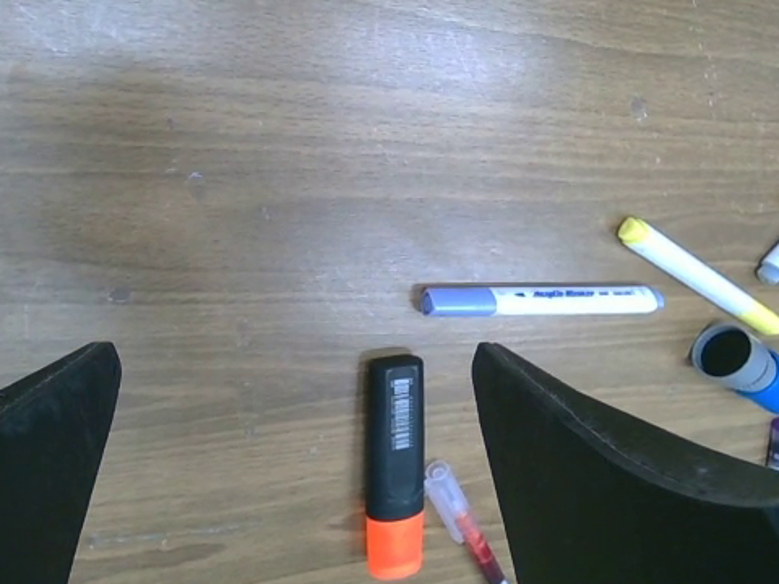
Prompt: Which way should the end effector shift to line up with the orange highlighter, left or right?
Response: Right.

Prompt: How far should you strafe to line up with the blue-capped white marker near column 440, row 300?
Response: Right by 5.6 cm.

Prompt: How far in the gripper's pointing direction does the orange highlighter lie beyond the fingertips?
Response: 2.8 cm.

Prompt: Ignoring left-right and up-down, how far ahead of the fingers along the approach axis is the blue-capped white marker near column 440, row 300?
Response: 8.1 cm.

